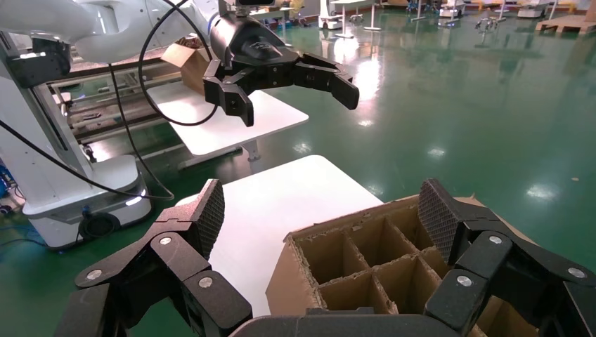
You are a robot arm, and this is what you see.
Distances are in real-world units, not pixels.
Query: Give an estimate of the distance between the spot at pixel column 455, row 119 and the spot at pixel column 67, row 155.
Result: 9.0 ft
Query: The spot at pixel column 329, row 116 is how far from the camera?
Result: 9.4 ft
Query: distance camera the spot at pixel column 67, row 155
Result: 4.4 ft
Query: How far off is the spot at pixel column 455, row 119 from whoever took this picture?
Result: 8.7 ft
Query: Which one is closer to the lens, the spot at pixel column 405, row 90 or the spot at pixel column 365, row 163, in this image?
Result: the spot at pixel column 365, row 163
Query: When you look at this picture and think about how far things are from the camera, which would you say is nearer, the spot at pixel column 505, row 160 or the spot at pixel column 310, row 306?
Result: the spot at pixel column 310, row 306
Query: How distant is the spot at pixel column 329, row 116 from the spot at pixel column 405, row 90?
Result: 3.2 ft
